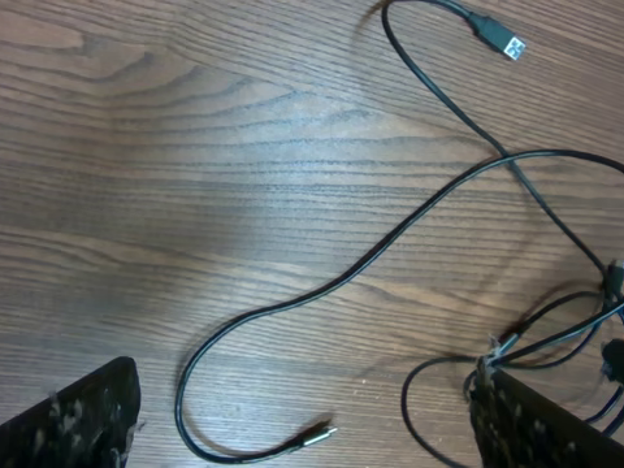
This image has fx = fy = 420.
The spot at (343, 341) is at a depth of 13 in.
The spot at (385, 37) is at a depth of 11 in.
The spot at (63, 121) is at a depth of 10 in.
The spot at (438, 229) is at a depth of 13 in.
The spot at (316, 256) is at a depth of 12 in.
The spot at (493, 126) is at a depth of 13 in.
